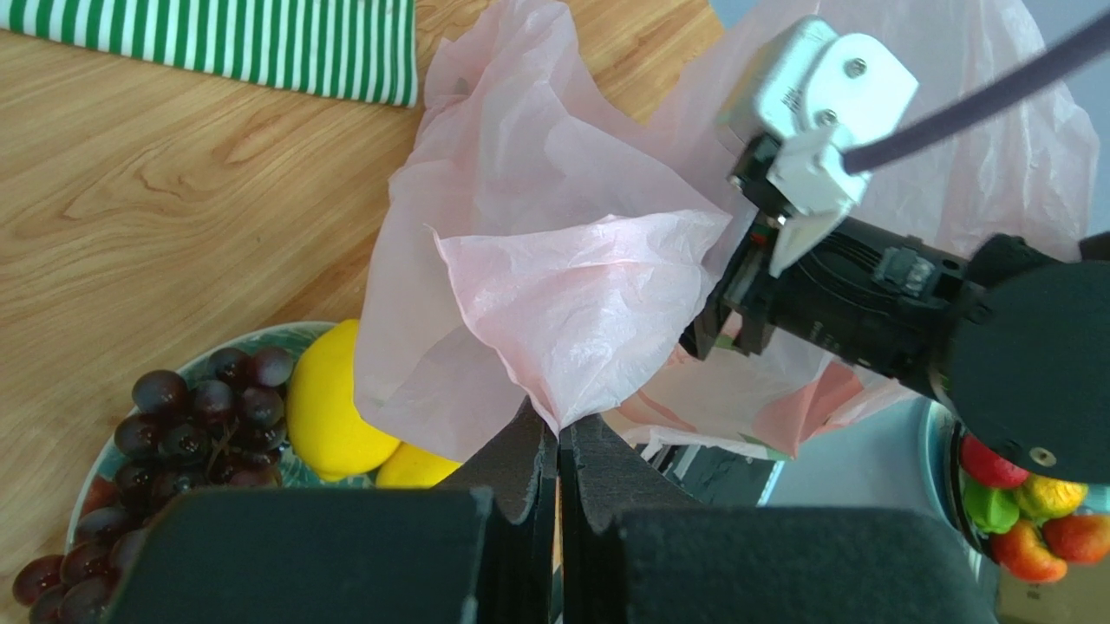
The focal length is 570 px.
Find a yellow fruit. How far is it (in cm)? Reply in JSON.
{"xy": [341, 445], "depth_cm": 29.1}
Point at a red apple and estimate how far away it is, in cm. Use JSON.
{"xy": [1077, 534], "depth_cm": 69.5}
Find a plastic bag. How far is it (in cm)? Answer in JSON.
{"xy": [599, 282], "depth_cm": 11.8}
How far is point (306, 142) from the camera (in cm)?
36.4
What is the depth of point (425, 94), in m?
0.413
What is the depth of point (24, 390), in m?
0.270
